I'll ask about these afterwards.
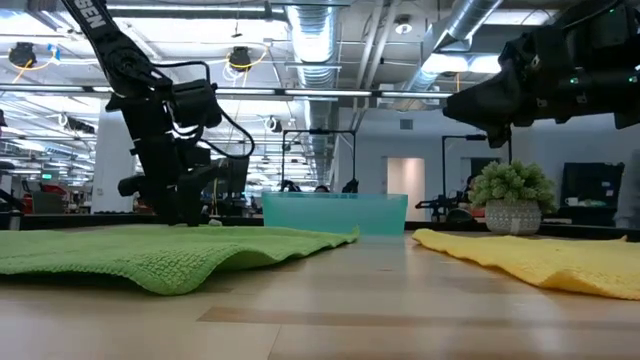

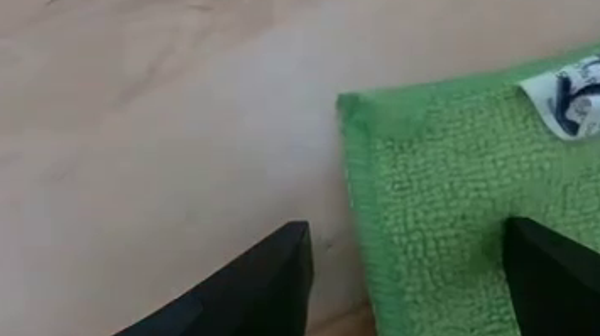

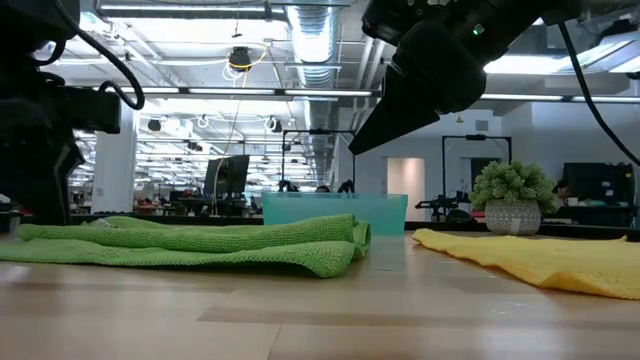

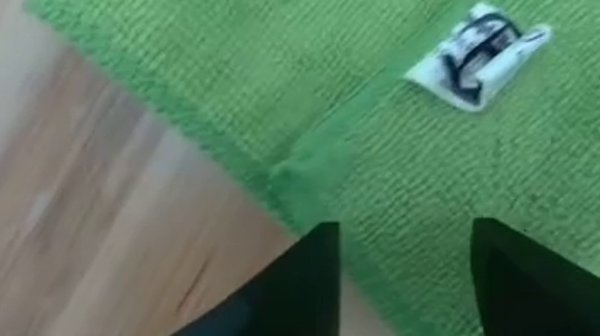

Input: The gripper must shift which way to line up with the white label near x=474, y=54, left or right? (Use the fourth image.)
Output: That's right.
